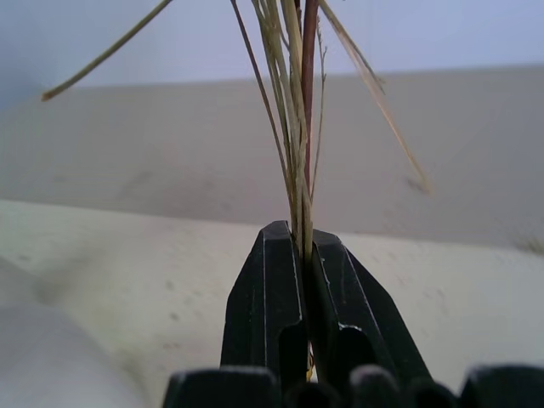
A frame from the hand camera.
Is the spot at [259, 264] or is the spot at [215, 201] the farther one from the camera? spot at [215, 201]
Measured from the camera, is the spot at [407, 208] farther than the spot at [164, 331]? yes
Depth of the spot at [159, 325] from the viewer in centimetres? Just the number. 29.4
